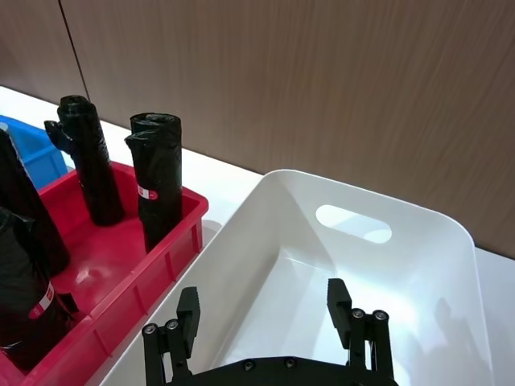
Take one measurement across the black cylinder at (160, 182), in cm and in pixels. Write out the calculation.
Physical size: about 4.3 cm
Edges: (137, 182), (181, 182)
Apparent size = 181 - 137 = 44 px
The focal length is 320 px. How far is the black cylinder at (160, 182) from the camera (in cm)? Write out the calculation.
Depth = focal length * physical size / apparent size = 320 * 4.3 / 44 = 31.3 cm
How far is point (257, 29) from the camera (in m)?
0.389
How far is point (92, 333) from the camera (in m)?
0.253
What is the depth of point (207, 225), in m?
0.426
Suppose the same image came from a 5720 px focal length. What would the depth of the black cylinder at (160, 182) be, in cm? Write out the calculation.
Depth = focal length * physical size / apparent size = 5720 * 4.3 / 44 = 559.0 cm
